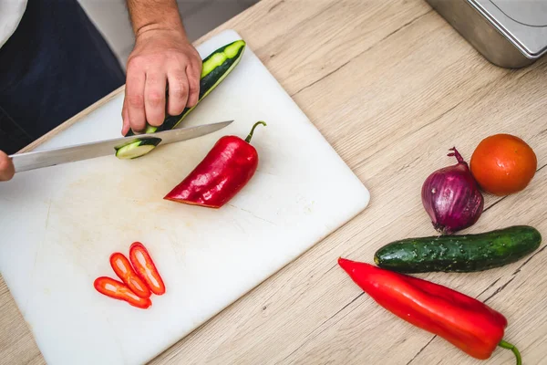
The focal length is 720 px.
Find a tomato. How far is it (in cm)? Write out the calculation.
Pixel: (503, 164)
Edge pixels: (469, 165), (537, 163)
Apparent size = sqrt((537 - 469)^2 + (165 - 163)^2) = 68 px
Real size ≈ 6.5 cm
Distance = focal length * real size / apparent size = 720 * 6.5 / 68 = 68.8 cm
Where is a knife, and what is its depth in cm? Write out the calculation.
Pixel: (106, 146)
Edge pixels: (15, 164), (232, 120)
Apparent size = sqrt((232 - 15)^2 + (164 - 120)^2) = 221 px
Real size ≈ 22.3 cm
Distance = focal length * real size / apparent size = 720 * 22.3 / 221 = 72.7 cm
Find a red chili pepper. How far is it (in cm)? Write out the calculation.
Pixel: (219, 173)
Edge pixels: (183, 203), (265, 124)
Apparent size = sqrt((265 - 183)^2 + (203 - 124)^2) = 114 px
Real size ≈ 11.7 cm
Distance = focal length * real size / apparent size = 720 * 11.7 / 114 = 73.9 cm
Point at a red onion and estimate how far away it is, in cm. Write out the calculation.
Pixel: (452, 197)
Edge pixels: (452, 233), (454, 147)
Apparent size = sqrt((454 - 452)^2 + (233 - 147)^2) = 86 px
Real size ≈ 8.4 cm
Distance = focal length * real size / apparent size = 720 * 8.4 / 86 = 70.3 cm
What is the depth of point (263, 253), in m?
0.74
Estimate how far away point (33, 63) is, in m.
0.84
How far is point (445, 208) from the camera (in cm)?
70.4
